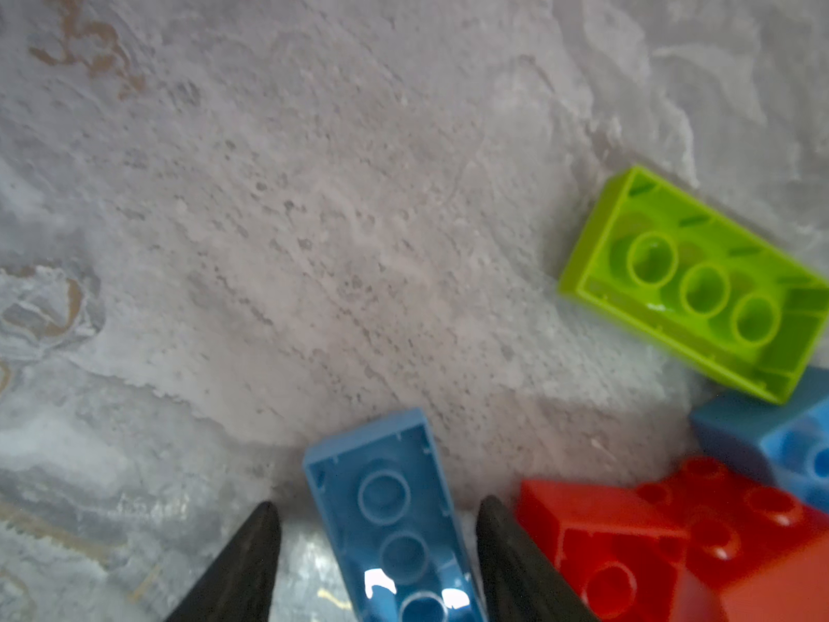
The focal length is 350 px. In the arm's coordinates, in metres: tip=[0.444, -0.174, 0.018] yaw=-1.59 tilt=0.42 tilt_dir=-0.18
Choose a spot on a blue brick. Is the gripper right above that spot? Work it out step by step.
Blue brick: at (372, 469)
Going straight down, the gripper lands at: (374, 522)
Offset right in the image ≈ -0.001 m
Offset up in the image ≈ 0.017 m
Image right, in the arm's axes = (cos(yaw), sin(yaw)) = (cos(-1.59), sin(-1.59)) = (-0.019, -1.000)
Image up, in the arm's axes = (-sin(yaw), cos(yaw)) = (1.000, -0.019)
Move = offset right × image right + offset up × image up = -0.001 × (-0.019, -1.000) + 0.017 × (1.000, -0.019) = (0.017, 0.001) m
New position = tip + move = (0.444, -0.174) + (0.017, 0.001) = (0.461, -0.173) m
Length of the move = √(0.017² + 0.001²) = 0.017 m
Lined up (within 0.02 m)? 0.017 < 0.02, so yes
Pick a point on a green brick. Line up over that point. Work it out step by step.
Green brick: at (666, 264)
Going straight down, the gripper lands at: (374, 522)
Offset right in the image ≈ 0.074 m
Offset up in the image ≈ 0.064 m
Image right, in the arm's axes = (cos(yaw), sin(yaw)) = (cos(-1.59), sin(-1.59)) = (-0.019, -1.000)
Image up, in the arm's axes = (-sin(yaw), cos(yaw)) = (1.000, -0.019)
Move = offset right × image right + offset up × image up = 0.074 × (-0.019, -1.000) + 0.064 × (1.000, -0.019) = (0.063, -0.075) m
New position = tip + move = (0.444, -0.174) + (0.063, -0.075) = (0.507, -0.249) m
Length of the move = √(0.063² + (-0.075)²) = 0.098 m
Lined up already (within 0.02 m)? 0.098 ≥ 0.02, so no
